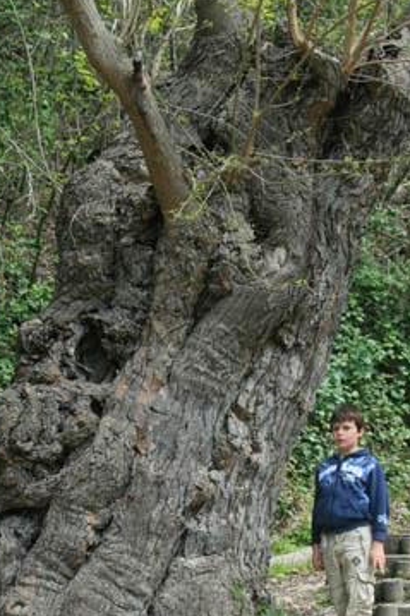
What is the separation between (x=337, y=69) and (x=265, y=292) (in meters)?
1.64

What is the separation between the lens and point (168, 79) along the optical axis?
286 inches

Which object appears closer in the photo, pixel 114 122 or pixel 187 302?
pixel 187 302

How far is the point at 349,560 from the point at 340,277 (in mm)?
1927

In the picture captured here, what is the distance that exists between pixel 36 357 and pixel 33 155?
4977 millimetres

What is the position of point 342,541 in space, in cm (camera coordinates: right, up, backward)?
(86, -147, -616)

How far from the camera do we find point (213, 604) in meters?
5.52

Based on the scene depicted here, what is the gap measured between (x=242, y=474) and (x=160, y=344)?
961mm

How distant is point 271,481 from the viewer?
250 inches

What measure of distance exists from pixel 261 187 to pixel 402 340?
342 inches

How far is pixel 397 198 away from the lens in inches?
680

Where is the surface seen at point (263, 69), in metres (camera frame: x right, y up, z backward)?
(0.40, 1.64, -6.97)

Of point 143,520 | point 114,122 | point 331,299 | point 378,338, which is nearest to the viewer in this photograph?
point 143,520

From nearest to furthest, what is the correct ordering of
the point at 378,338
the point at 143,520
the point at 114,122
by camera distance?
the point at 143,520, the point at 114,122, the point at 378,338

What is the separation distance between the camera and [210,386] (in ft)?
20.0

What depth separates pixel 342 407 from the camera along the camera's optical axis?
6.42 metres

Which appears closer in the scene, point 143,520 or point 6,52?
point 143,520

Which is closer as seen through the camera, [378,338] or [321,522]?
[321,522]

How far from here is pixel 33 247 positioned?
40.0 feet

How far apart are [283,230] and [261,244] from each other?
0.17 metres

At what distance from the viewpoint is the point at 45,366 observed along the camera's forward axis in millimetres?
6236

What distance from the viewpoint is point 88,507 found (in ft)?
18.7

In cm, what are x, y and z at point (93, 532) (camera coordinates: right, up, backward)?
(-64, -129, -565)
